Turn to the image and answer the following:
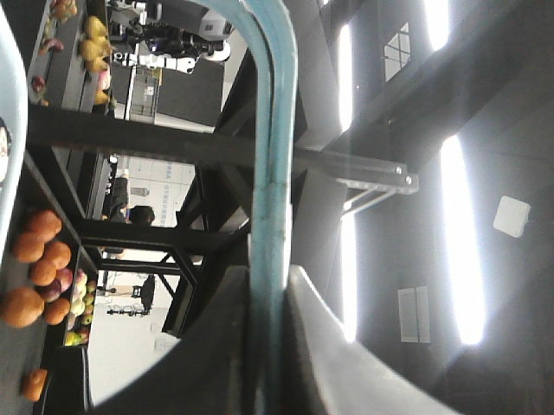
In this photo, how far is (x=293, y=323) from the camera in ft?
0.21

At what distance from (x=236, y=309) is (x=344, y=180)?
2.535 feet

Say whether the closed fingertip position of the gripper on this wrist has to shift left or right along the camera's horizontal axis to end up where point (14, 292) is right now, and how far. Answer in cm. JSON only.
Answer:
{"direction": "left", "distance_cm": 49.0}

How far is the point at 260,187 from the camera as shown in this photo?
81 millimetres

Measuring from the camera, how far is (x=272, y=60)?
104 millimetres

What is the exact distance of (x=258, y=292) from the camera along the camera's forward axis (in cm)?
6.7

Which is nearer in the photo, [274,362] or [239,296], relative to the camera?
[239,296]

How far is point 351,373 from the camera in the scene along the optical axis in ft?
0.23

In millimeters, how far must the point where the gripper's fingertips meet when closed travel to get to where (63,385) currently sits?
297

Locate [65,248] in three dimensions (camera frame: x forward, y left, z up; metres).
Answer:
(1.087, 0.509, -0.151)

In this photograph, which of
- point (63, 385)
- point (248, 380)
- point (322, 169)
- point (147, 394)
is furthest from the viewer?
point (322, 169)

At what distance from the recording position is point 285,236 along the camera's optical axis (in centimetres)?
8.9

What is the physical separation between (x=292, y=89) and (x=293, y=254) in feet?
2.18

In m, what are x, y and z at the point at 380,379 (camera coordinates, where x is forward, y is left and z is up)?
(0.069, -0.018, -0.031)

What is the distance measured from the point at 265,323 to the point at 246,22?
0.06 meters

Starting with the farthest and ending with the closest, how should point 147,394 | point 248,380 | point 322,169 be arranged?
1. point 322,169
2. point 248,380
3. point 147,394

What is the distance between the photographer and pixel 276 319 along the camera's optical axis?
6.3 cm

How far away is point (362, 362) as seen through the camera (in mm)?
74

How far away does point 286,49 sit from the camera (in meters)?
0.09

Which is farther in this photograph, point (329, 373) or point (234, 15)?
point (234, 15)

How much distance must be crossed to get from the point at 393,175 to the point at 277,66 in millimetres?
796

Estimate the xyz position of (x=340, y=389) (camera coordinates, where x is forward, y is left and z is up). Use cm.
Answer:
(6.3, -1.1, -2.9)

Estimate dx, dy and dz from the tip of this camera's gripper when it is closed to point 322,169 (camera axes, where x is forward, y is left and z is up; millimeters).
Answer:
(679, -105, 68)

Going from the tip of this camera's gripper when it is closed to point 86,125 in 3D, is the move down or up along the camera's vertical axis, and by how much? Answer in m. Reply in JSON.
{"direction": "up", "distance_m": 0.145}

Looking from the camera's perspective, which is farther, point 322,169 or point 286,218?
point 322,169

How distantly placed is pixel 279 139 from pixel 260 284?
3.0cm

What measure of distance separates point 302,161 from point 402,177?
229 mm
